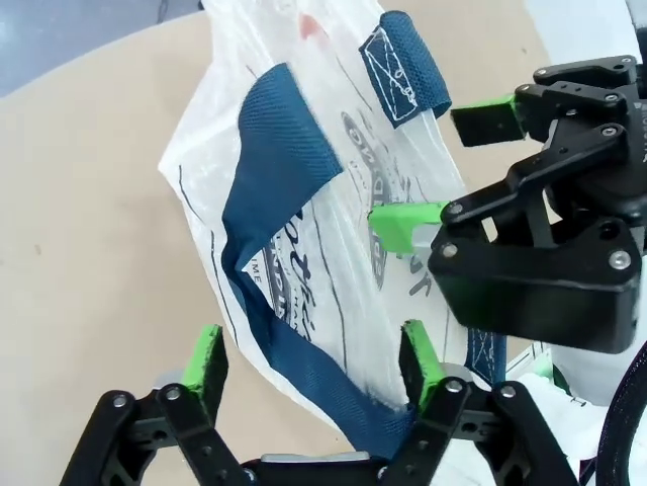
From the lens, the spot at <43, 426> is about 31.5 cm away.
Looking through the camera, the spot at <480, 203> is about 9.5 cm away.
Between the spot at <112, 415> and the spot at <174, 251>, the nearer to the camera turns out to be the spot at <112, 415>.
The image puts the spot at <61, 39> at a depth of 97.4 cm.
